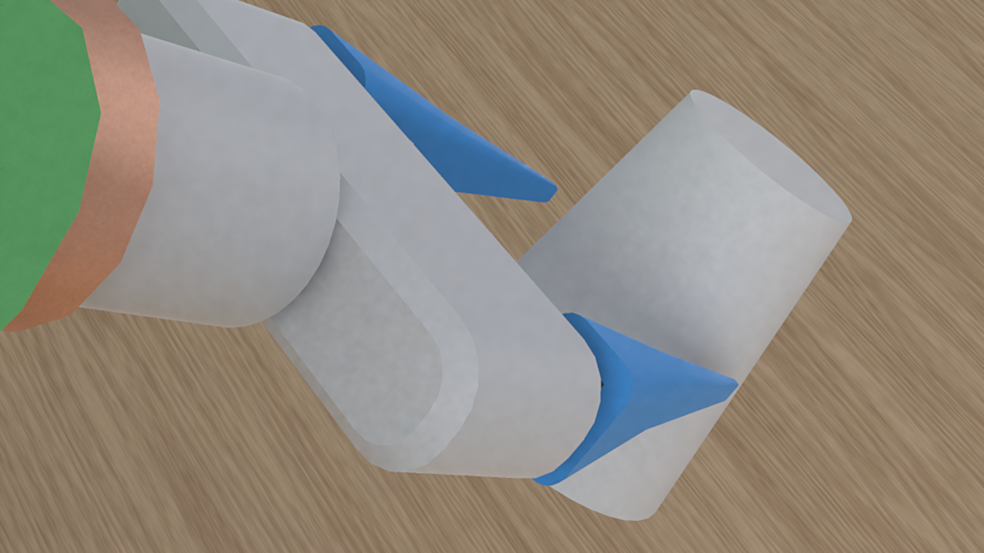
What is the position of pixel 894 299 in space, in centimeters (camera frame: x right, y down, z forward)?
(47.1, 2.7, 211.5)

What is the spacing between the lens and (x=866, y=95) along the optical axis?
2407 mm

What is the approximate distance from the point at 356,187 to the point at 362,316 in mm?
30

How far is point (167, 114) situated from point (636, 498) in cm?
22.9

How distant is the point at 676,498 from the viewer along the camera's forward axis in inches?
72.05

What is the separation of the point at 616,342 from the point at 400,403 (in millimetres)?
73

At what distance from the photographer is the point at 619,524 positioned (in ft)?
5.88

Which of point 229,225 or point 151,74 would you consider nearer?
point 151,74

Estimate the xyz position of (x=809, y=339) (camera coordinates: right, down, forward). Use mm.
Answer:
(359, 72, 2038)

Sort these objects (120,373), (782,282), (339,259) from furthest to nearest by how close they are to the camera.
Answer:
(120,373)
(782,282)
(339,259)

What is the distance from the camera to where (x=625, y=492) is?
509 mm

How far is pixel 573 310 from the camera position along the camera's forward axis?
496mm

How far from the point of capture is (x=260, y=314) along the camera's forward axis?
37.1 centimetres

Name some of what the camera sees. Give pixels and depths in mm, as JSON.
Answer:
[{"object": "cup", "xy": [687, 271], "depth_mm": 487}]

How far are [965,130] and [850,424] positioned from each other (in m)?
0.61

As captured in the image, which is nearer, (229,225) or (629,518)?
(229,225)

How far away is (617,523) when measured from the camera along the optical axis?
5.883 ft

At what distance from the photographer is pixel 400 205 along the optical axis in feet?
1.26
